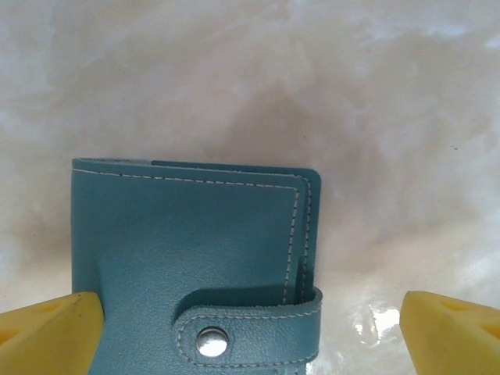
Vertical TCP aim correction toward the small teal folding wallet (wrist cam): up
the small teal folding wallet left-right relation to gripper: left
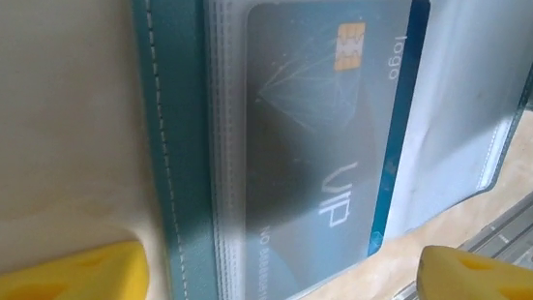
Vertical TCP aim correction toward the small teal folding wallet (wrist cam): up
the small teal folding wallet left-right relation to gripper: right
